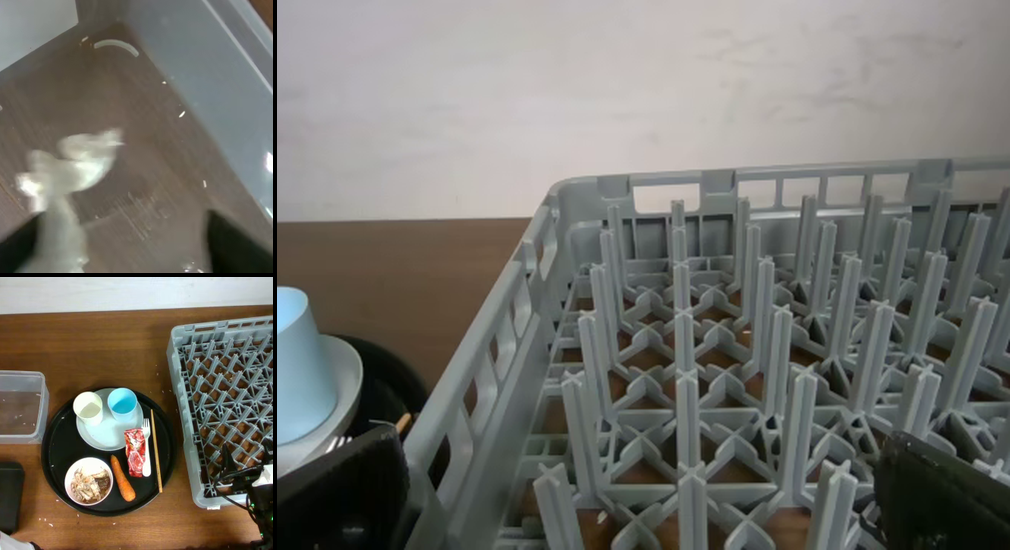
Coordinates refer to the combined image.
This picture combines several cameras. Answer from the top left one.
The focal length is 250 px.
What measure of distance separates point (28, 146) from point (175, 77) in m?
0.133

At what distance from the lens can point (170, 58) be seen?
7.72 inches

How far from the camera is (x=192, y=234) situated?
0.685ft

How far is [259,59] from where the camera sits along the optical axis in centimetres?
13.4

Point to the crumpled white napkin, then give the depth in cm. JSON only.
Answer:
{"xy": [71, 170], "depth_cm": 19.8}

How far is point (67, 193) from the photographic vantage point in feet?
0.641

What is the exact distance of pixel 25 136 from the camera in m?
0.194

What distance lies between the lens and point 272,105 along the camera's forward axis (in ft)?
0.469

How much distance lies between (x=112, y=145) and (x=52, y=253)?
9.7 cm

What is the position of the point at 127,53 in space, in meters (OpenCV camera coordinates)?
(-0.008, -0.072, 0.215)

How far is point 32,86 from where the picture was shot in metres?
0.199

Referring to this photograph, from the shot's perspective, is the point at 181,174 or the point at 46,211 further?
the point at 181,174

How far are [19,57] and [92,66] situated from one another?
5.8cm

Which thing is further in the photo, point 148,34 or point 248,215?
point 248,215

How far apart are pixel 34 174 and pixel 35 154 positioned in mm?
16

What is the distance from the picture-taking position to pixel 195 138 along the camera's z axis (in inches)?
8.57

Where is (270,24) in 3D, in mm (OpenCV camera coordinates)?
(133, -111, 247)

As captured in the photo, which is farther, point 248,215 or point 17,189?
point 248,215
